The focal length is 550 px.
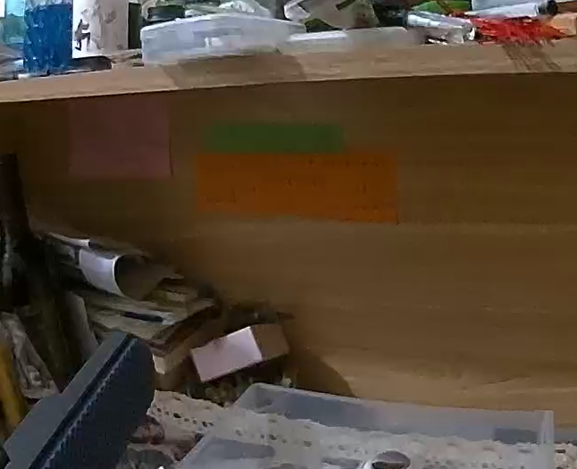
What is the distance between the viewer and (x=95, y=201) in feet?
2.058

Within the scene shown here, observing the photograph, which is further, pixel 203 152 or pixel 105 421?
pixel 203 152

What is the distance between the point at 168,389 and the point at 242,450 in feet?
0.300

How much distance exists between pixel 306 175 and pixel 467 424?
26.6 centimetres

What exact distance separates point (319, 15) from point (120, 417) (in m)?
0.208

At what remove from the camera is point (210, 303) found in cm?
56.0

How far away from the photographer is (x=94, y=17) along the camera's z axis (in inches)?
13.70

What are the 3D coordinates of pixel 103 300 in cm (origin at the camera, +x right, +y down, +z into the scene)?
(-18.3, 6.6, 52.1)

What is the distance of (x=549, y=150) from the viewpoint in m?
0.424

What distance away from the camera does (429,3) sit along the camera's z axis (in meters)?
0.276

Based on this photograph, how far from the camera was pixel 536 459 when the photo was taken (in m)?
0.396

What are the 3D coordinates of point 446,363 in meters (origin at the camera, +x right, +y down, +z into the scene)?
(0.149, 0.127, 0.513)

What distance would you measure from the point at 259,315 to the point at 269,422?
0.342 feet

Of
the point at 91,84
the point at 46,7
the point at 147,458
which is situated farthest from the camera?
the point at 147,458

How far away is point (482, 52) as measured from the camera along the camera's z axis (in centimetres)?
23.1

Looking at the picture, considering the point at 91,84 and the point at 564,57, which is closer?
the point at 564,57

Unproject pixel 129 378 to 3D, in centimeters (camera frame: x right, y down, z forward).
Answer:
(-3.2, 2.9, 10.5)

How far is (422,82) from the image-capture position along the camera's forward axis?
450mm

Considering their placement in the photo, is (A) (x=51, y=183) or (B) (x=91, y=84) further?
(A) (x=51, y=183)

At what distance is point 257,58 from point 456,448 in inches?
14.37

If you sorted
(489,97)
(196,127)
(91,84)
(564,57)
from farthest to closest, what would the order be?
(196,127) → (489,97) → (91,84) → (564,57)

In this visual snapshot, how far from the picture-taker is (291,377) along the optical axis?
53.5 centimetres
